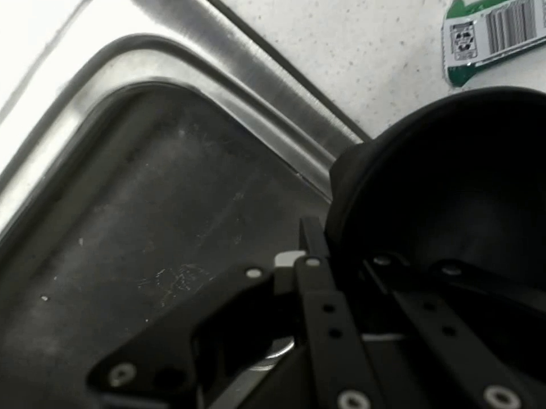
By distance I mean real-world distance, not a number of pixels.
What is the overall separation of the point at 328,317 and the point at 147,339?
42mm

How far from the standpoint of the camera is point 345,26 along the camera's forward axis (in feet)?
0.882

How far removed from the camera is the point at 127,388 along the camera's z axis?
8.1cm

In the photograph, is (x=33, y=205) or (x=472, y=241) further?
(x=33, y=205)

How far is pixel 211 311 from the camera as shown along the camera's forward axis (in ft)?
0.340

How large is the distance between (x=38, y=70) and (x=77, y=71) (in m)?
0.022

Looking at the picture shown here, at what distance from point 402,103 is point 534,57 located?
0.099m

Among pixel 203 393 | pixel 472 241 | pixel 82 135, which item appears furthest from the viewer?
pixel 82 135

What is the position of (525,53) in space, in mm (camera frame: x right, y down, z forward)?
(174, -105, 299)

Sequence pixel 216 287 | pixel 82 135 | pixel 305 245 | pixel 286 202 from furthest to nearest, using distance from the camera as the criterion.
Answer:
pixel 286 202, pixel 82 135, pixel 305 245, pixel 216 287

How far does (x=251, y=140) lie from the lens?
0.290 metres

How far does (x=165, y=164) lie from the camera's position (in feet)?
0.954

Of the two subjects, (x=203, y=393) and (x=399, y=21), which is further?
(x=399, y=21)

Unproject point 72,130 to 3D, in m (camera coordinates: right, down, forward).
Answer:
(-0.128, -0.047, 0.259)

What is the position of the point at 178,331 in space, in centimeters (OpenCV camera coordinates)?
(-2.2, 3.0, 9.7)

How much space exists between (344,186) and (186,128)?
0.531 ft

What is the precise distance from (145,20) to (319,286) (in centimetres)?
20.3

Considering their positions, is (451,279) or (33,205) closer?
(451,279)

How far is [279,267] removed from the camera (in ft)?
0.439

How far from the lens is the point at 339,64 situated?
27.6 cm

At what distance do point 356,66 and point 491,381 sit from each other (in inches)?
9.37

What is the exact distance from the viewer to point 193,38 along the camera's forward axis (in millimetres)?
251

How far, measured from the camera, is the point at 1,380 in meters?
0.328
